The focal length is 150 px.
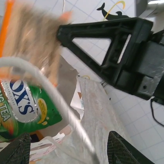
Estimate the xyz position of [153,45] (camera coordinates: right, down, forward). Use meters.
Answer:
(0.057, -0.029, 0.130)

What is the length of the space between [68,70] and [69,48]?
0.105 m

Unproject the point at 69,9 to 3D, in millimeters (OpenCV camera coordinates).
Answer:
(-47, -260, 552)

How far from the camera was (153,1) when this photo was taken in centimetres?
16.1

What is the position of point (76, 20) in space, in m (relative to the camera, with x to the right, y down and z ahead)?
(-0.024, -0.238, 0.599)

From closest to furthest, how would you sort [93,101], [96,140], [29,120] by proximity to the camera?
[29,120]
[96,140]
[93,101]

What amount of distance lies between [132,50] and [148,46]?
0.57 inches

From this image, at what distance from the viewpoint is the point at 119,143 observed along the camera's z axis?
0.076 meters

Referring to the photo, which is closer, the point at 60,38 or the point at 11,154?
the point at 11,154

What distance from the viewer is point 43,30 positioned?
0.150 meters

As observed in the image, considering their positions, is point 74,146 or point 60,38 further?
point 74,146

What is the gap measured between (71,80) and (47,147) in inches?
4.72

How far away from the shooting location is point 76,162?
18.63 inches

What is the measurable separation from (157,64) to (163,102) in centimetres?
6.0

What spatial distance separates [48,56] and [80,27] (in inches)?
1.70

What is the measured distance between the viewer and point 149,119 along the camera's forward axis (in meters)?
0.829

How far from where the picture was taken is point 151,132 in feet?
2.659

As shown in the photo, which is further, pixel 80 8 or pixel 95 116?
pixel 95 116

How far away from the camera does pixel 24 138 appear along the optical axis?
8.0cm

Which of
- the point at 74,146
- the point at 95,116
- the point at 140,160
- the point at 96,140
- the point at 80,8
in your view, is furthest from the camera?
the point at 95,116

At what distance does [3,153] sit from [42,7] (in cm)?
53.6

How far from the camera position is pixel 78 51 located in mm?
157

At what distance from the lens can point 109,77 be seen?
150 mm
